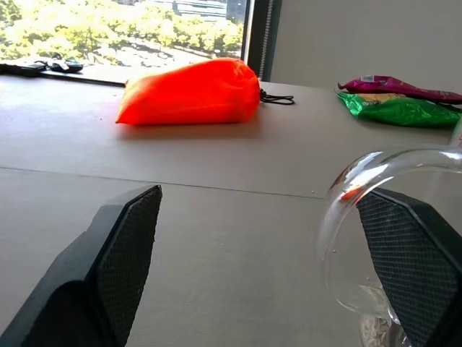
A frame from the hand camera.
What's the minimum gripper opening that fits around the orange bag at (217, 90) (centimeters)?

Somewhere near 6.5 cm.

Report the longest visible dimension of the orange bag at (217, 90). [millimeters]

151 mm.

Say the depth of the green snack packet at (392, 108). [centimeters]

Approximately 39.1 cm.

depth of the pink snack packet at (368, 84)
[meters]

0.457 m.

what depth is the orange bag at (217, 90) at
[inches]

About 12.1 in.

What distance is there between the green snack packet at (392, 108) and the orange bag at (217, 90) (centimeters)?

The distance is about 25.2 cm.

